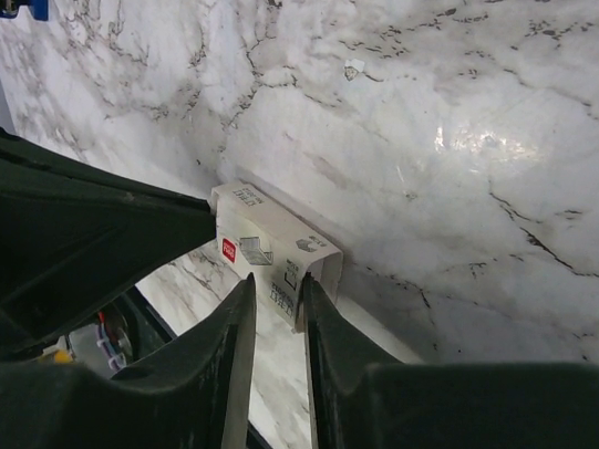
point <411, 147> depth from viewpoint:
115 millimeters
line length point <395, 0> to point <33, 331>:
160 millimeters
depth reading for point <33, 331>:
155 millimeters
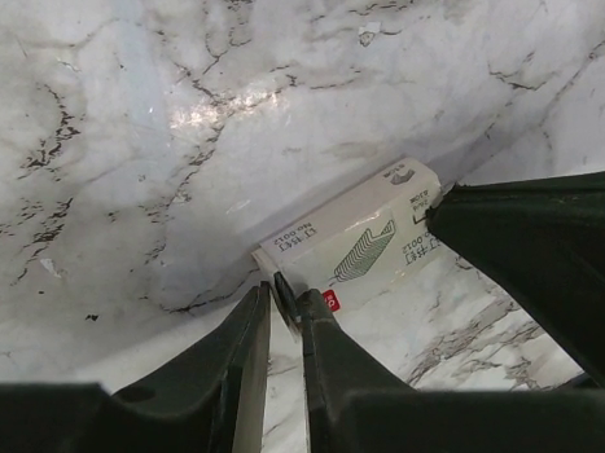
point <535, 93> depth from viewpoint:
179 millimeters
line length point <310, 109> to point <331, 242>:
38 millimeters
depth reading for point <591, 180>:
130 millimeters
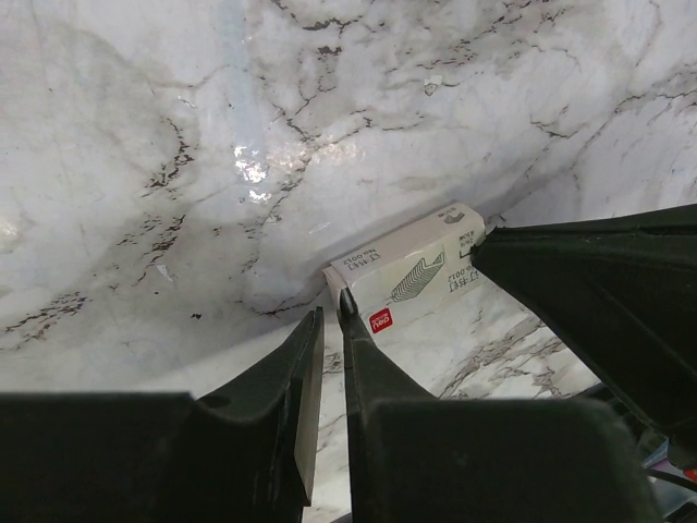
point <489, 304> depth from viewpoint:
204 millimeters
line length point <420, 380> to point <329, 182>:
116 millimeters
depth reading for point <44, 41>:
92 millimeters
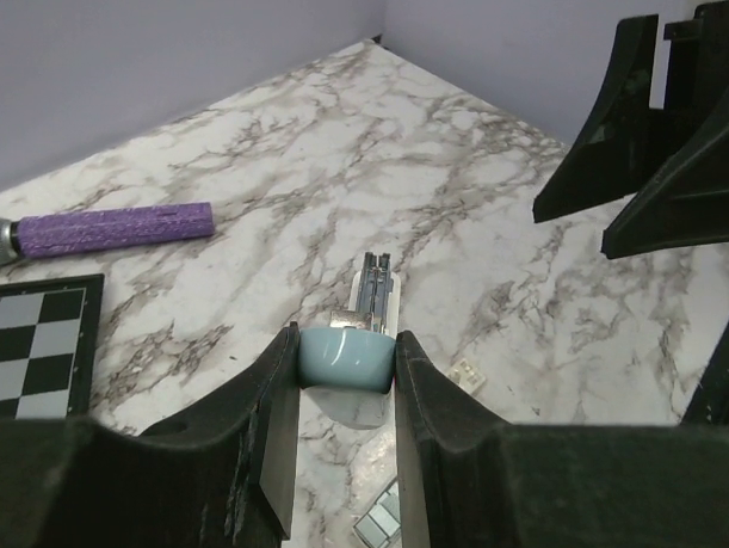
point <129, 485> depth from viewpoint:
45 millimeters
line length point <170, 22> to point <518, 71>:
518 millimeters
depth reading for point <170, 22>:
585 millimeters
